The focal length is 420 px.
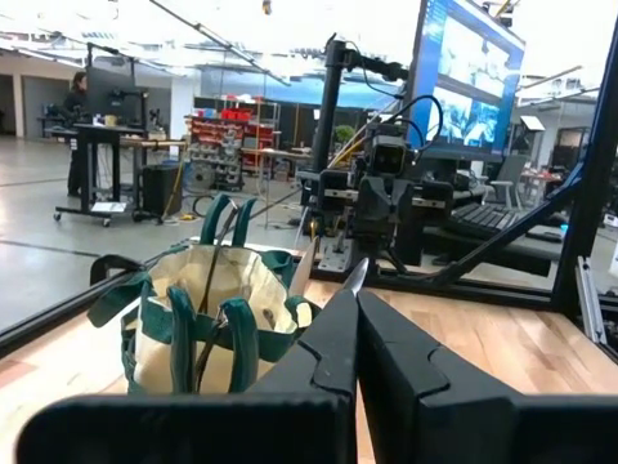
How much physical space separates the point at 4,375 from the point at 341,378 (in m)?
0.460

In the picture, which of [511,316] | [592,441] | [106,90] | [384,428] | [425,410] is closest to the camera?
[592,441]

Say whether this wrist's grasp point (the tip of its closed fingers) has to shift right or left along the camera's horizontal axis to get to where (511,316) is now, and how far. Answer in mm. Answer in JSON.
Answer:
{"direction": "right", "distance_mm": 307}

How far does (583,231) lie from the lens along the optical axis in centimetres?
69.8

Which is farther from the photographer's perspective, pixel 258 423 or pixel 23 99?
pixel 23 99

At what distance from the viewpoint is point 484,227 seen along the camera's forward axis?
0.782 meters

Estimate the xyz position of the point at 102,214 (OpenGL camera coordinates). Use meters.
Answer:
(-1.679, 0.141, -3.413)

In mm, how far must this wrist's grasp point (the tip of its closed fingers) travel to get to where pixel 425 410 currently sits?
53

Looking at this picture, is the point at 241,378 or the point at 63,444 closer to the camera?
the point at 63,444

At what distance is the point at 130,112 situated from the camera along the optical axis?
13.139ft

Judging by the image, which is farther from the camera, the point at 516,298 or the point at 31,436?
the point at 516,298

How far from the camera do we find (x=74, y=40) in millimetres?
4679

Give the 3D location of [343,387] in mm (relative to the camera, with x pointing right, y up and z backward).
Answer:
(5, -23, -60)

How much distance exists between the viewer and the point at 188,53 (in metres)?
4.656

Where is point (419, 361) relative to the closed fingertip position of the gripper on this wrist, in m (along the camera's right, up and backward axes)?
(0.006, -0.001, 0.041)

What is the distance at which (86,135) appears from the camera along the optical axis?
3599 mm

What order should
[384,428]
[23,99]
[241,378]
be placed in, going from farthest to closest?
[23,99] > [241,378] > [384,428]

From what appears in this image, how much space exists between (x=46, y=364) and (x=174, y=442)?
0.471 m

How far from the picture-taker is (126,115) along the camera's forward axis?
398.8 cm

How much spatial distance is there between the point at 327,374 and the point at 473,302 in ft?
2.240

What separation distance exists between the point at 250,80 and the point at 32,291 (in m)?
3.341

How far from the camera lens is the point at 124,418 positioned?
36mm

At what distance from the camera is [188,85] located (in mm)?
4712

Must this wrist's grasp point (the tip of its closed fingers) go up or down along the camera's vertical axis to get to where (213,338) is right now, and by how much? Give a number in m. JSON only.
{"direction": "down", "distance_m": 0.037}

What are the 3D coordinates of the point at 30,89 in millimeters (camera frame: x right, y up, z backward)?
(-3321, 1695, -5010)

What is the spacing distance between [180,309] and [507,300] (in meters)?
0.625

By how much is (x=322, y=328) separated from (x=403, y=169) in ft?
1.769
